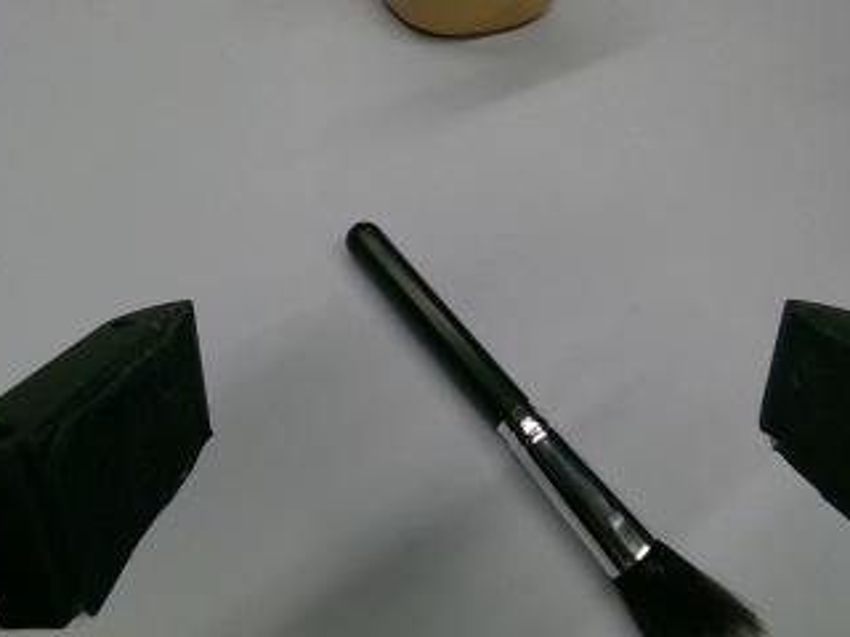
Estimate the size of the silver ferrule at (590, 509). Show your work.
True span ~ 4.5 cm
Opposite edges: (511, 419), (637, 563)
Span in pixels = sqrt((637 - 511)**2 + (563 - 419)**2) = 191 px
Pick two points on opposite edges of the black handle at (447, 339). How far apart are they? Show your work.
True span ~ 7.2 cm
Opposite edges: (350, 229), (510, 411)
Span in pixels = sqrt((510 - 350)**2 + (411 - 229)**2) = 242 px
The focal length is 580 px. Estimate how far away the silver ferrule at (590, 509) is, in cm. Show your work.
Depth = focal length * true span / span in pixels = 580 * 4.5 / 191 = 13.7 cm
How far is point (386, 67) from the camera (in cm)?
22.4
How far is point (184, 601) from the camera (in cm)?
12.6
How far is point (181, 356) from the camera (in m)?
0.085
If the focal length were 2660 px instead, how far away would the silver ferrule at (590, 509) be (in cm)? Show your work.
Depth = focal length * true span / span in pixels = 2660 * 4.5 / 191 = 62.7 cm
